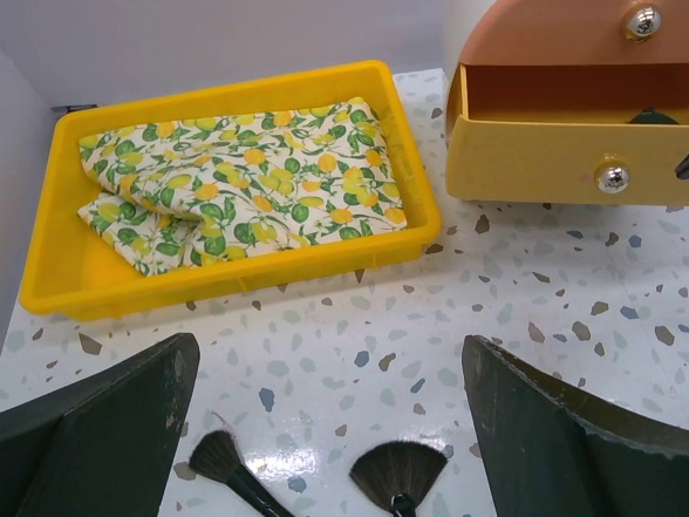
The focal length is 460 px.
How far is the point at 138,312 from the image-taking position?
1.462 ft

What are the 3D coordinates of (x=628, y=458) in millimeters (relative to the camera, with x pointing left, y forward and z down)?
(-38, 60, 27)

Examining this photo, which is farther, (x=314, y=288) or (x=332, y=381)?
(x=314, y=288)

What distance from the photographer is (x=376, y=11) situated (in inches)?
21.99

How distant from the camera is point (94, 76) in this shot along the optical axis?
23.49 inches

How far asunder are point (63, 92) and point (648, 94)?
0.678 metres

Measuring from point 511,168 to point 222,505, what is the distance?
0.338 meters

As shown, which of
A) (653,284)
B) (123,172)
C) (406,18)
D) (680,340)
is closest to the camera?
(680,340)

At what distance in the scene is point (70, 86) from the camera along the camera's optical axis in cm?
60.5

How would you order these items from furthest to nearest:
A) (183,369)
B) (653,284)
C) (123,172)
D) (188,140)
(188,140) > (123,172) > (653,284) > (183,369)

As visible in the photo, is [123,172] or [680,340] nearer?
[680,340]

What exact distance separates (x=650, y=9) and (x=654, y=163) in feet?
0.317

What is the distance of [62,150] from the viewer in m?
0.493

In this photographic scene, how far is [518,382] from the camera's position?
0.099 meters

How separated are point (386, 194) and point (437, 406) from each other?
0.216 m

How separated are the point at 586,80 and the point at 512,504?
412 millimetres

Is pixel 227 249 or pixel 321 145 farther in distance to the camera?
pixel 321 145

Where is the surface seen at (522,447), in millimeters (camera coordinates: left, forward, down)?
(-38, 96, 41)

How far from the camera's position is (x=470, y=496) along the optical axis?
34.0 centimetres

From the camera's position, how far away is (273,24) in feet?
1.837

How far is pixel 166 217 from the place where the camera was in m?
0.483

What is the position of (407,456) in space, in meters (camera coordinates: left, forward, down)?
(-0.049, 0.350, 0.154)

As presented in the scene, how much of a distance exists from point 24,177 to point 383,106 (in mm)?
439
